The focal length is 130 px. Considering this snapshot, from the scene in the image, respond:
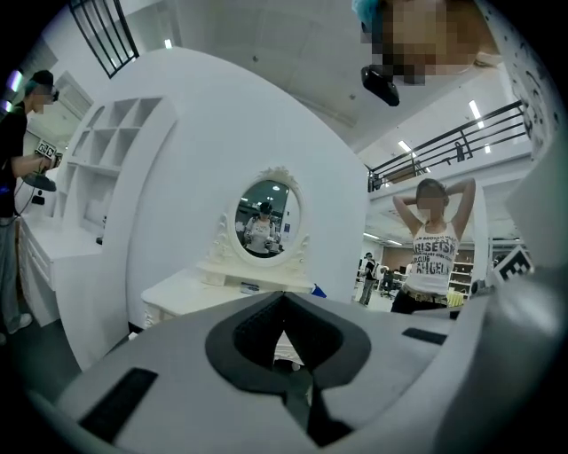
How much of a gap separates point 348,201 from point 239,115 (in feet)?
3.998

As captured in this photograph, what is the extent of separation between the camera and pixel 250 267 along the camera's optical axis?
84.1 cm

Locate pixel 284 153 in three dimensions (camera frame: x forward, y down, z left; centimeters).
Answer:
(98.1, -58.2, -0.3)

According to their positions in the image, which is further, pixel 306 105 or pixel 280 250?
pixel 306 105

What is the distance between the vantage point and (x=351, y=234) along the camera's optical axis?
113.0cm

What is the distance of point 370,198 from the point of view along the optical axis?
3.709 m

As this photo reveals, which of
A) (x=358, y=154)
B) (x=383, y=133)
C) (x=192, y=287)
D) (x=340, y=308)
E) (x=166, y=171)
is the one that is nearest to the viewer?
(x=340, y=308)

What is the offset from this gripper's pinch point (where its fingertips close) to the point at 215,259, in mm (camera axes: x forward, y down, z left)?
(678, 151, 446)

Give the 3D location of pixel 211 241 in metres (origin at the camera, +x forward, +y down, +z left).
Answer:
(0.818, 0.094, 0.476)

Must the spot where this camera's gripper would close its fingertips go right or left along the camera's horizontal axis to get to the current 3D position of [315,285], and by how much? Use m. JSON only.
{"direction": "right", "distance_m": 0.204}

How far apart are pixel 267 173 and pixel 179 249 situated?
2.619 feet

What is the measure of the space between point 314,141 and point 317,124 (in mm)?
241

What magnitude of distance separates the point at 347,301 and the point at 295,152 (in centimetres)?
140.2

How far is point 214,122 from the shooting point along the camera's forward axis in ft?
2.813

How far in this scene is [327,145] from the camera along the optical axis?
111.2 centimetres

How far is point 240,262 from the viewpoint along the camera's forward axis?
830 mm

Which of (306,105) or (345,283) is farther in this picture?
(306,105)

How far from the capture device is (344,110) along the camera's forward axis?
3.619m

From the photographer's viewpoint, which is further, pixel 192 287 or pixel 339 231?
pixel 339 231

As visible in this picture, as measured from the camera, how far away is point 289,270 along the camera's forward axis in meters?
0.910

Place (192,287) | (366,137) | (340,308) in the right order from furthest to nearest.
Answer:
(366,137) → (192,287) → (340,308)

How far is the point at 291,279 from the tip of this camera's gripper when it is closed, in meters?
0.814

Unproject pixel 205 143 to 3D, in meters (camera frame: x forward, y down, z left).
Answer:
(0.837, -0.641, 0.597)

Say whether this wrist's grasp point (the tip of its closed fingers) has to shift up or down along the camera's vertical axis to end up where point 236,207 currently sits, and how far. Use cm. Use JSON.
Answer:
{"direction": "up", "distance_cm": 18.2}

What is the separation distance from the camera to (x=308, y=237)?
3.164ft

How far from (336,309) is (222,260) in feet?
2.833

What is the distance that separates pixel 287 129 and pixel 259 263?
1122 mm
